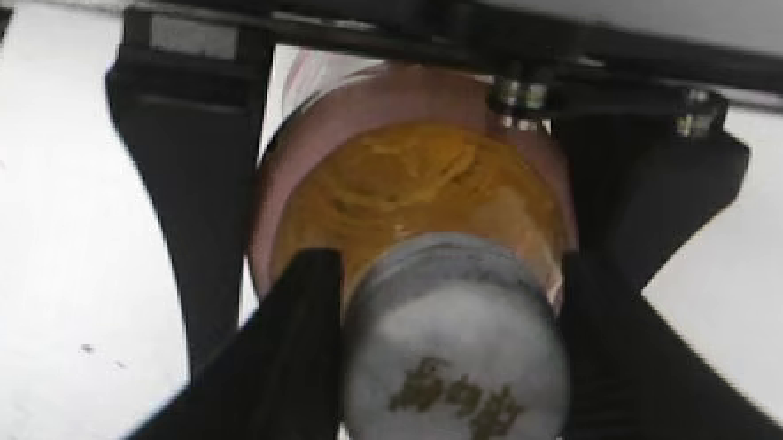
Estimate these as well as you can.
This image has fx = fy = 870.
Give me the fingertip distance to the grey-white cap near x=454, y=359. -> The gap is 2.0 cm.
